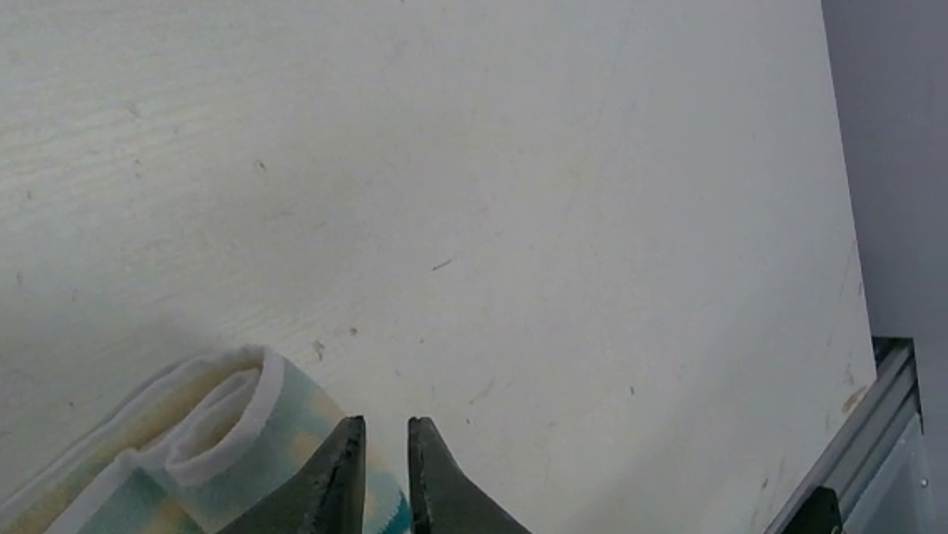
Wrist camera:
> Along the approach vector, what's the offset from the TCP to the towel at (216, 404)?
~3.2 cm
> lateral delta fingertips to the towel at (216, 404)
5.5 cm to the left
